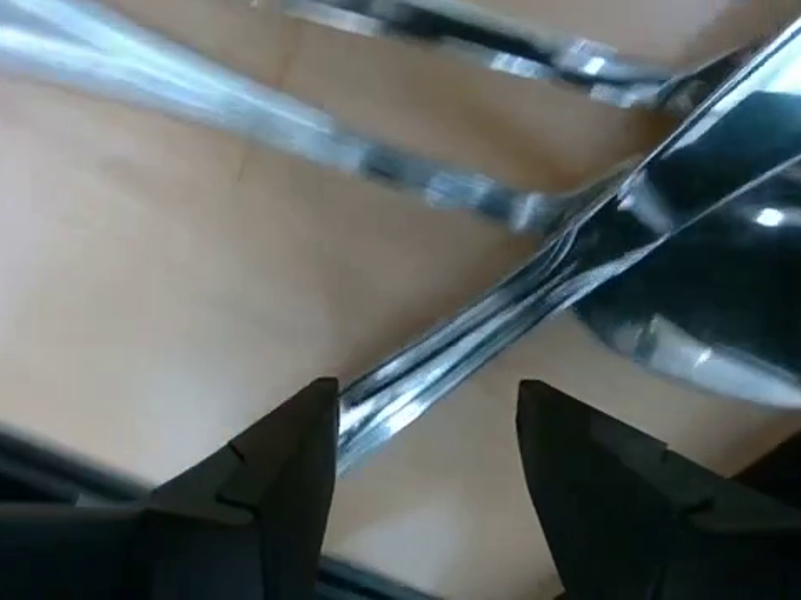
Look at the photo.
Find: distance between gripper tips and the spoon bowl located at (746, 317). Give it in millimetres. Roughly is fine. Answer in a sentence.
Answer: Measured from the fingertips, the spoon bowl located at (746, 317) is 61 millimetres away.
